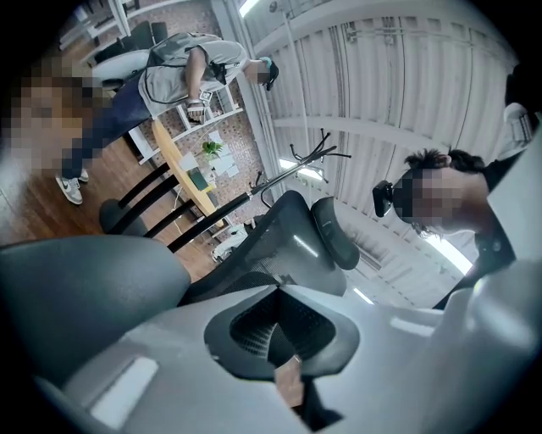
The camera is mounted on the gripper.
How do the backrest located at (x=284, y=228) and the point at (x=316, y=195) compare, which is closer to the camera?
The backrest located at (x=284, y=228)
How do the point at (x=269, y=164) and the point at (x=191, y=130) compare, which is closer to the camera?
The point at (x=191, y=130)
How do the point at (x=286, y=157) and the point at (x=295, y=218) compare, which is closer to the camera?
The point at (x=295, y=218)
